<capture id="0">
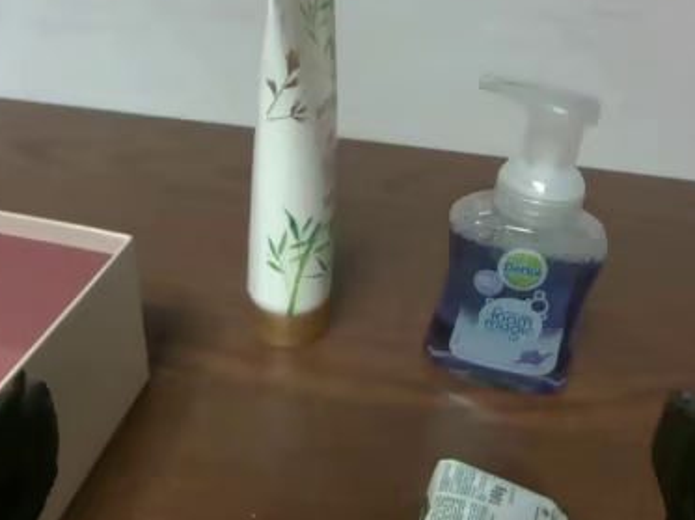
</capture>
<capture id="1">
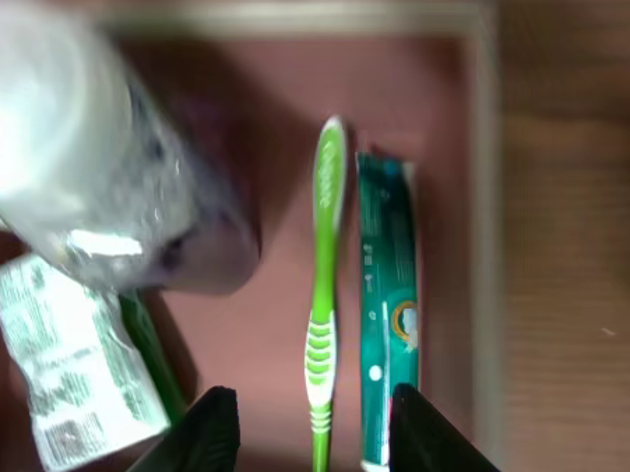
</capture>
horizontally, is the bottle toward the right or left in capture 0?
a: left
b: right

b

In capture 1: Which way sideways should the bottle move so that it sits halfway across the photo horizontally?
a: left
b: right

b

